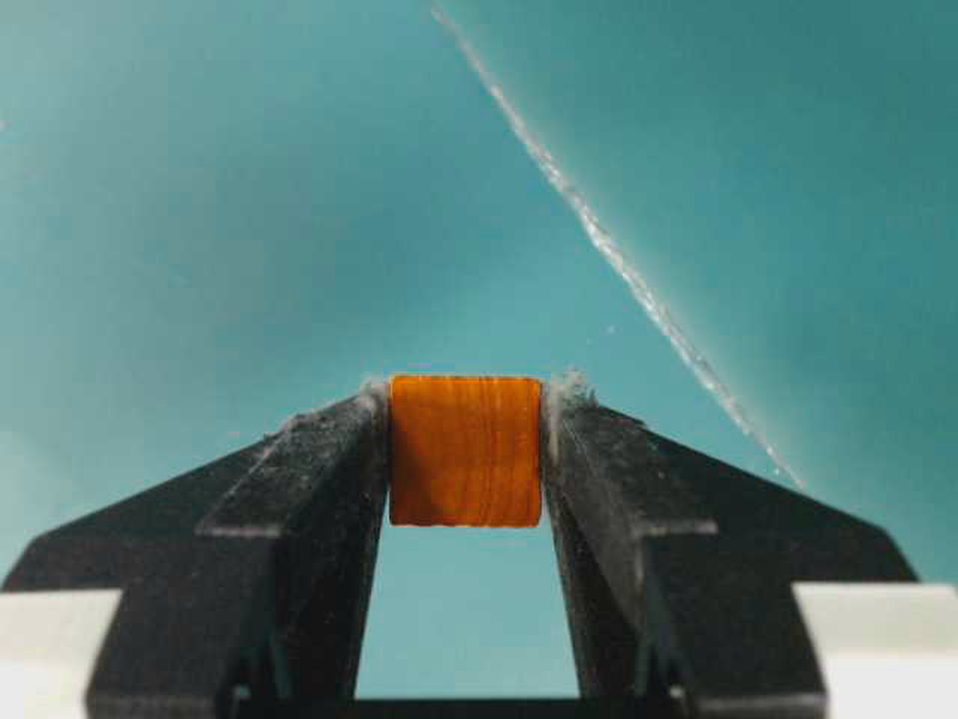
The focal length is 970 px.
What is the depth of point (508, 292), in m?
0.314
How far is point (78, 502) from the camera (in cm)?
30.5
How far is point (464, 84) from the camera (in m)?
0.325
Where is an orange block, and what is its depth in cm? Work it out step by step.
Pixel: (467, 448)
Edge pixels: (391, 451), (541, 451)
Size in pixels = 541 - 391 = 150 px
Physical size ≈ 2.2 cm
Depth = focal length · physical size / size in pixels = 970 · 2.2 / 150 = 14.2 cm
